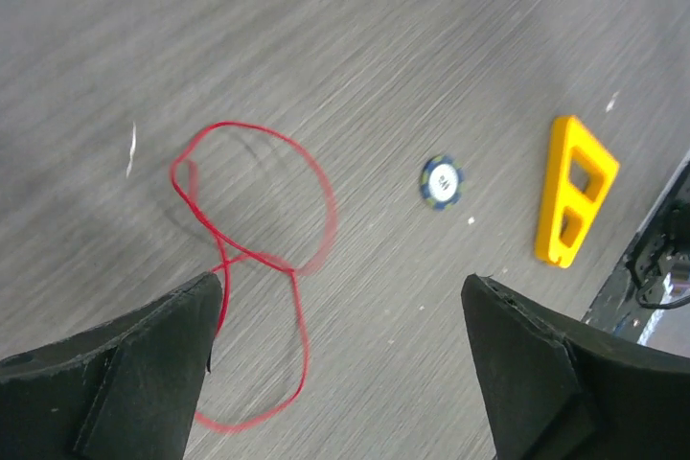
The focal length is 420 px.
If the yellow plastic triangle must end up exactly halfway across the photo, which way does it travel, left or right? left
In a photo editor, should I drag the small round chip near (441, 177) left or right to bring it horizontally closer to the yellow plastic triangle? right
